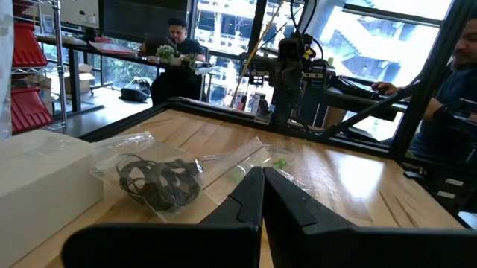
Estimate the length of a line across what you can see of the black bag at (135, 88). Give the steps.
Physical span: about 37.1 cm
Opposite edges: (134, 101), (136, 77)
Span in the image = sqrt((136 - 134)^2 + (101 - 77)^2) = 24 px
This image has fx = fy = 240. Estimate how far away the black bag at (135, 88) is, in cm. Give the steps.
Distance = focal length * physical span / span in the image = 240 * 37.1 / 24 = 371.0 cm
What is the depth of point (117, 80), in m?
3.810
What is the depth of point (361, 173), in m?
0.601
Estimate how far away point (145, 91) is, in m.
3.781
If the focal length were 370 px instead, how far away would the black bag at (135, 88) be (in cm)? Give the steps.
Distance = focal length * physical span / span in the image = 370 * 37.1 / 24 = 572.0 cm
